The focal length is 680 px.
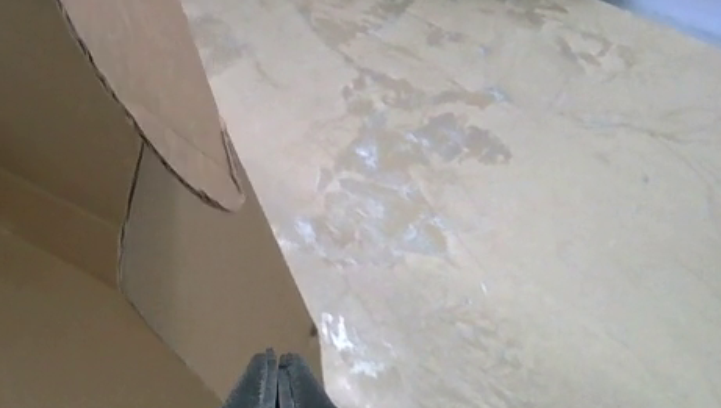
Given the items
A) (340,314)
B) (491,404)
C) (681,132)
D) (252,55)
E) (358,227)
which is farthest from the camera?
(252,55)

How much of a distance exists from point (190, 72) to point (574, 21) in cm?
46.0

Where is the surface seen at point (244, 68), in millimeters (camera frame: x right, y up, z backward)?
(-88, 101, -505)

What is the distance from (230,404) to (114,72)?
0.056 metres

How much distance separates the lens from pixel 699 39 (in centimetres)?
51.0

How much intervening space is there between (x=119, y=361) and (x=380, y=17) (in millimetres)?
332

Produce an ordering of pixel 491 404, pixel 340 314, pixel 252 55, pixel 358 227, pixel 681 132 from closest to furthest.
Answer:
pixel 491 404 < pixel 340 314 < pixel 358 227 < pixel 681 132 < pixel 252 55

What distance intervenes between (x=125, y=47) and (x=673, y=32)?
49.4 centimetres

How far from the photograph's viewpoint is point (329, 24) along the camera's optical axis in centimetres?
53.7

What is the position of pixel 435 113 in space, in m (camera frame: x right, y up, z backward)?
(0.049, 0.061, -0.469)

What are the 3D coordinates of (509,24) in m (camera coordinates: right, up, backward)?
(0.109, 0.135, -0.529)

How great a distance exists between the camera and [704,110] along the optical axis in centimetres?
46.4

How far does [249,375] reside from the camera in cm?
12.0

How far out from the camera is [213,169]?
0.430 feet

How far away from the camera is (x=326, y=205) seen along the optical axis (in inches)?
16.44

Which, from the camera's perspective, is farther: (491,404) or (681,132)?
(681,132)

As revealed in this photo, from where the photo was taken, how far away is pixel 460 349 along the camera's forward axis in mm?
354

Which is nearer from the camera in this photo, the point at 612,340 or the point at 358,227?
the point at 612,340

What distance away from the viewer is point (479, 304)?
1.217ft

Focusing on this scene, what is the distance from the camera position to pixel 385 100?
478mm

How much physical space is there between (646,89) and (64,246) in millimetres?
387

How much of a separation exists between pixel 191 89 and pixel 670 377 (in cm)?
30.2

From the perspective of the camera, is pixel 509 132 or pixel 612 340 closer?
pixel 612 340
